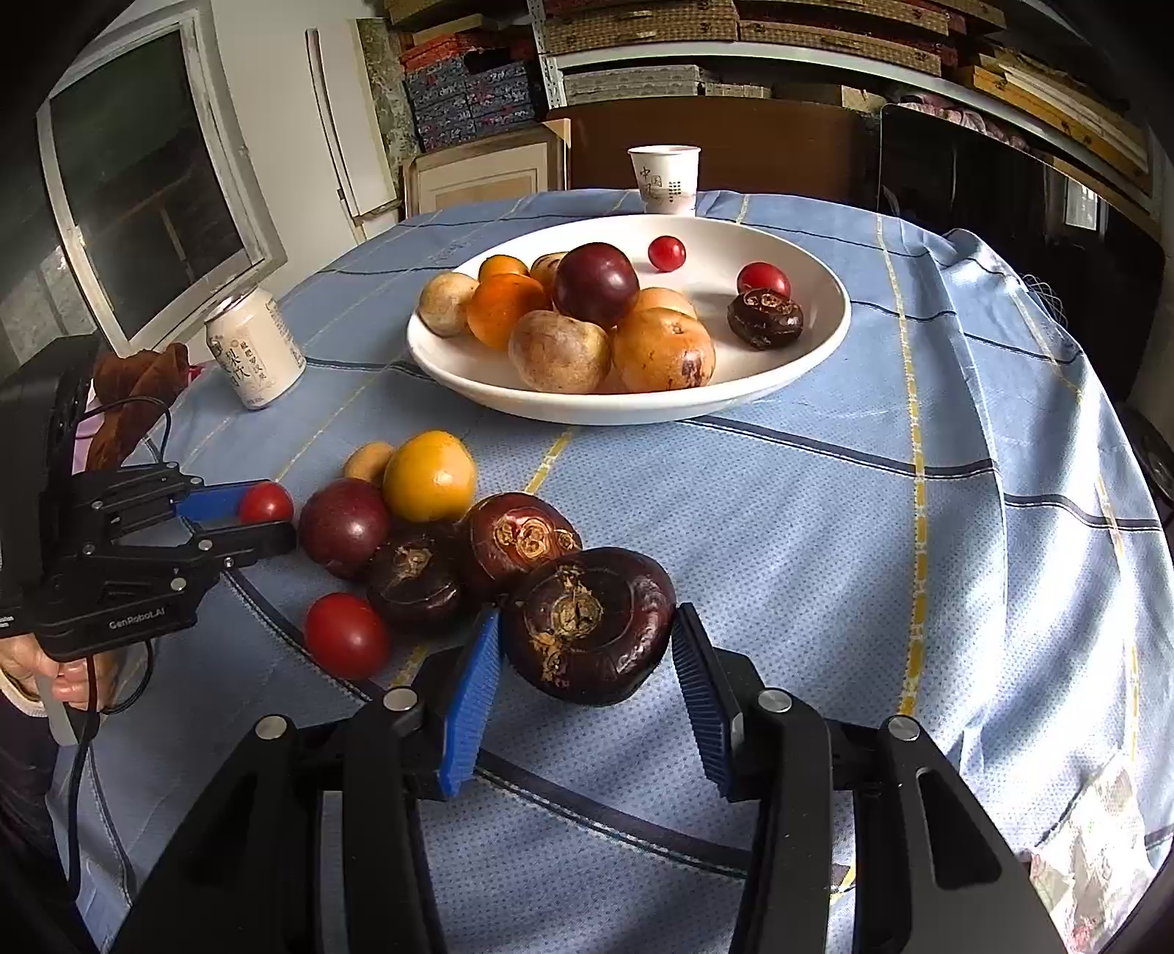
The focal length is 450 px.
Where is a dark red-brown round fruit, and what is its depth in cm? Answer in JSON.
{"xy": [596, 286], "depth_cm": 18.2}
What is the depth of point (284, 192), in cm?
91.1
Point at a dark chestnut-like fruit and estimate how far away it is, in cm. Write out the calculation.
Position in the image: (585, 624)
Opposite edges: (503, 607), (668, 639)
Size in pixels = sqrt((668 - 503)^2 + (639 - 607)^2) = 168 px
True size ≈ 4.3 cm
Distance = focal length * true size / size in pixels = 450 * 4.3 / 168 = 11.5 cm
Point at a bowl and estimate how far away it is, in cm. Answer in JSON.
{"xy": [719, 246], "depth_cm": 28.9}
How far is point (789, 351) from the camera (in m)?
0.21
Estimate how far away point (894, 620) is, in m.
0.12
